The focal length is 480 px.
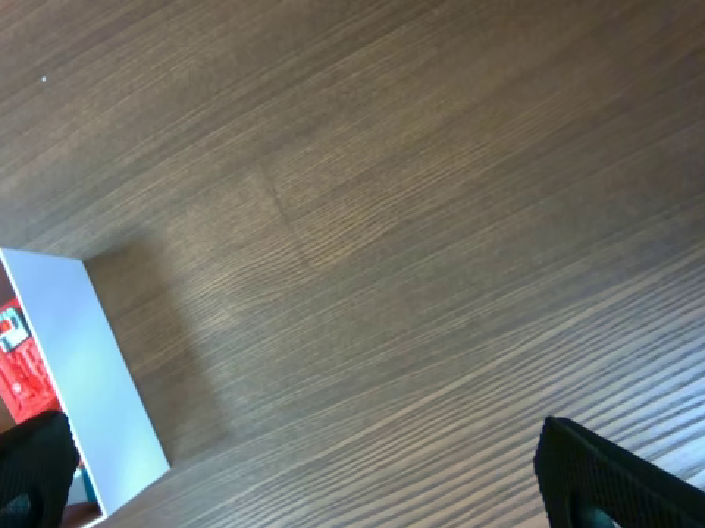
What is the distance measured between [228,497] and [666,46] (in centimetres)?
47.1

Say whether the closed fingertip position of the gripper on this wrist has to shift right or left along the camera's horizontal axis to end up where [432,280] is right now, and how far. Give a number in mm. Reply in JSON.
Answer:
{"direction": "right", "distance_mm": 69}

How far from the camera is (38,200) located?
0.39 m

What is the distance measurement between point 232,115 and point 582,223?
11.15 inches

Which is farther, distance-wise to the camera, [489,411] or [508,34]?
[508,34]

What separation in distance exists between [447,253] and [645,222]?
13.9 cm

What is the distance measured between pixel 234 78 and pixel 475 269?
25.0cm

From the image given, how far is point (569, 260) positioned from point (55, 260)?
0.39m

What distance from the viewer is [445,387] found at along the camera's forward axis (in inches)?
14.09

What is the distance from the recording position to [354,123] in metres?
0.38

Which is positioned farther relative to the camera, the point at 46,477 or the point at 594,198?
the point at 594,198

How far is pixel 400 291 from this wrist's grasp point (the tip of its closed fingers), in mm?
276

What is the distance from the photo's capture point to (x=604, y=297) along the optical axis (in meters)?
0.36

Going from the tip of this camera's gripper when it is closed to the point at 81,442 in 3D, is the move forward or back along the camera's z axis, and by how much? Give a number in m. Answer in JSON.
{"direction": "forward", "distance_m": 0.194}

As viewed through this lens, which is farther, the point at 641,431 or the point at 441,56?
the point at 441,56

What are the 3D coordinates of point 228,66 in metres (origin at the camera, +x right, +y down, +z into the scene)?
(-0.105, -0.167, 0.393)

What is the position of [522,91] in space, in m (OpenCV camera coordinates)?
(0.127, -0.131, 0.375)

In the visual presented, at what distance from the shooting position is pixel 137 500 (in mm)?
365

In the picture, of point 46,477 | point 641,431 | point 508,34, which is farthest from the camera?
point 508,34

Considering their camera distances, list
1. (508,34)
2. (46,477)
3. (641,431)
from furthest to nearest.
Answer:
1. (508,34)
2. (641,431)
3. (46,477)

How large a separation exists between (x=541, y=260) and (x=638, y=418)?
0.413 feet

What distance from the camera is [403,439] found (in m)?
0.36

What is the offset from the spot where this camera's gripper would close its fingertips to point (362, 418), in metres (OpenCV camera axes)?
(0.016, 0.082, 0.265)

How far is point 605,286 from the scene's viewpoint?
358 millimetres

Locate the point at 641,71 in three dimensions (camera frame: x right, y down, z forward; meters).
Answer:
(0.211, -0.142, 0.370)

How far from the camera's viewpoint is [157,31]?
40.0 cm

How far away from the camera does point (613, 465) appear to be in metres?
0.08
